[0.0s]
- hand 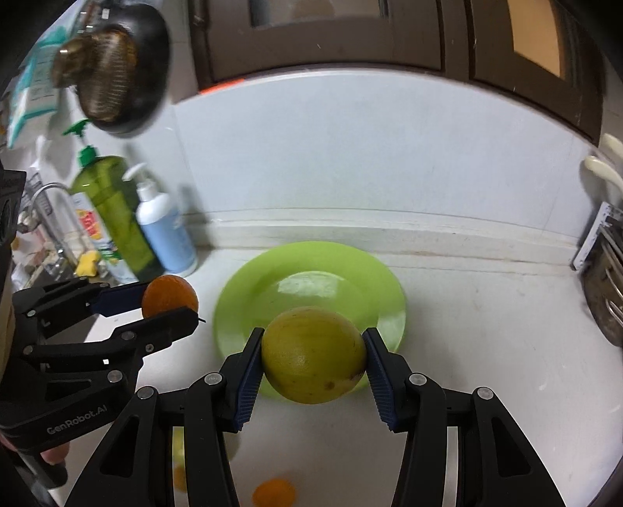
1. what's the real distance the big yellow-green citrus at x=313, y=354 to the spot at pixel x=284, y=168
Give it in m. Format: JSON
{"result_m": 0.265}
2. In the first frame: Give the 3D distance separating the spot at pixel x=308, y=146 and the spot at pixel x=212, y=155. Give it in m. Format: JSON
{"result_m": 0.136}
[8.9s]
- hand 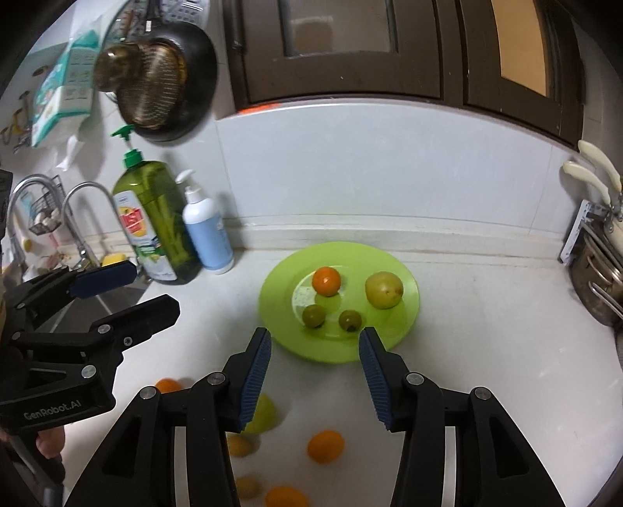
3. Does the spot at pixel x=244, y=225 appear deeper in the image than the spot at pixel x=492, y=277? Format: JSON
{"result": true}
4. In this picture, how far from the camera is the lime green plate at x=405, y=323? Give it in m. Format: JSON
{"result_m": 0.274}
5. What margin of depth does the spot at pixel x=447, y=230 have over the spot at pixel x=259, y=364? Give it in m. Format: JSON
{"result_m": 0.278}
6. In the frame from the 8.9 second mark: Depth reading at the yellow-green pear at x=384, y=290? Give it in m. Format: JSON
{"result_m": 0.284}
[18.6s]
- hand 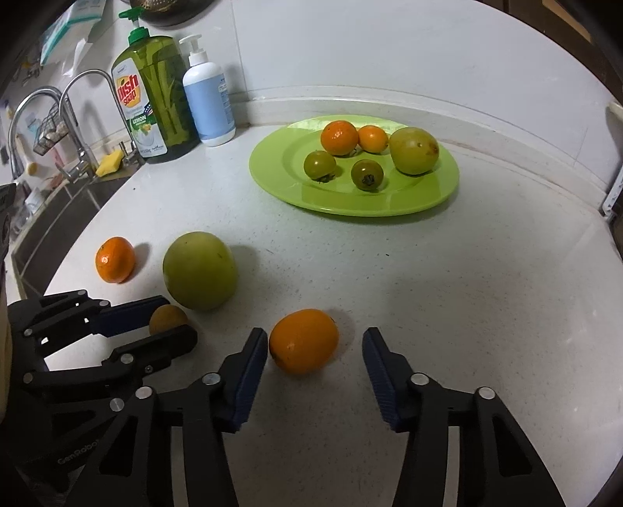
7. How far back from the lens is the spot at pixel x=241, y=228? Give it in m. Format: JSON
{"result_m": 0.193}
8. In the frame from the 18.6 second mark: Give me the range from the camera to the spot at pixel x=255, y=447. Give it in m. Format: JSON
{"result_m": 0.098}
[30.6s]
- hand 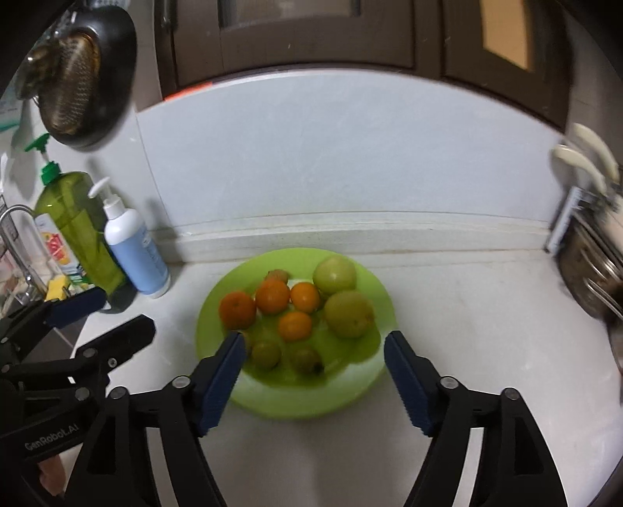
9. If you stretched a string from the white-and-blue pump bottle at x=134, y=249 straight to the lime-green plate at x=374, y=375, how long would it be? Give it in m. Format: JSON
{"result_m": 0.307}
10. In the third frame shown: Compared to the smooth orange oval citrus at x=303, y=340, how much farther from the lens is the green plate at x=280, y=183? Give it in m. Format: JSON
{"result_m": 0.094}
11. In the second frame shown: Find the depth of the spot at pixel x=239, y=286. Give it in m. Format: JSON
{"result_m": 0.377}
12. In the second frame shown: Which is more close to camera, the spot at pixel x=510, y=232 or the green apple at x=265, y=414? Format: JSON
{"result": "green apple at x=265, y=414"}
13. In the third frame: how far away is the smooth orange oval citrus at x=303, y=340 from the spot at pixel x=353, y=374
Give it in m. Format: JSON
{"result_m": 0.038}
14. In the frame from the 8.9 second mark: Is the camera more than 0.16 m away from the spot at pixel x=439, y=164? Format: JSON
{"result": true}
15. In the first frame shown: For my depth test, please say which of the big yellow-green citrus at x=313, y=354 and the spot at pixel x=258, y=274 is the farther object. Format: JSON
{"result": "spot at pixel x=258, y=274"}
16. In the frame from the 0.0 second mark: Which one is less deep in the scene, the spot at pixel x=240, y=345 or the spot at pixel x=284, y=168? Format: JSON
{"result": "spot at pixel x=240, y=345"}
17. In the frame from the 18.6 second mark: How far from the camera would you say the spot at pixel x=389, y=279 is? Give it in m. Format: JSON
{"result_m": 0.154}
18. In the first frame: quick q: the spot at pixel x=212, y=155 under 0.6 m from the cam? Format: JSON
{"result": true}
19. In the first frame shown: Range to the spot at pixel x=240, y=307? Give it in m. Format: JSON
{"result_m": 0.277}
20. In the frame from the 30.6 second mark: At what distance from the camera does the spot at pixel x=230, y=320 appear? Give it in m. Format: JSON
{"result_m": 0.235}
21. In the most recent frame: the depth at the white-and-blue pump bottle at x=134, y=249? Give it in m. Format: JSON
{"result_m": 0.241}
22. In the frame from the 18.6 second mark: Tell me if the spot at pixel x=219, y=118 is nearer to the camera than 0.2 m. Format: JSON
{"result": false}
